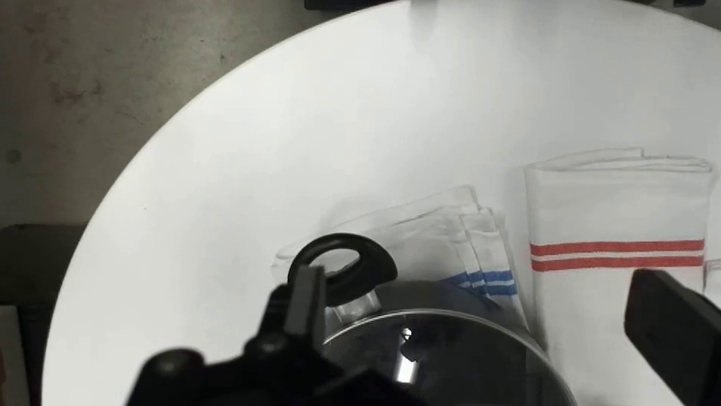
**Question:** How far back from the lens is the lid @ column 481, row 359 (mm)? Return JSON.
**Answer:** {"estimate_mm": 425}

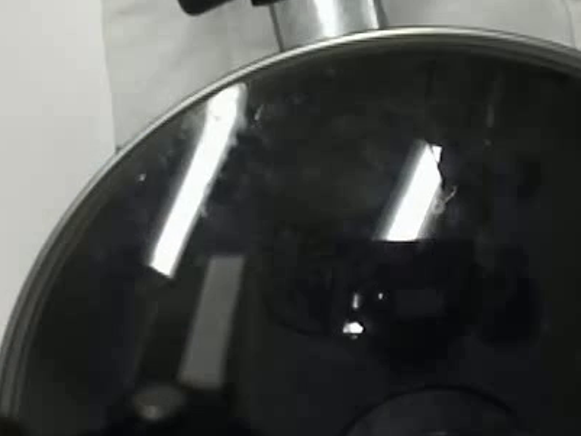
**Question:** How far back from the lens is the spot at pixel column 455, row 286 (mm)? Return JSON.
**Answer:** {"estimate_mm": 299}

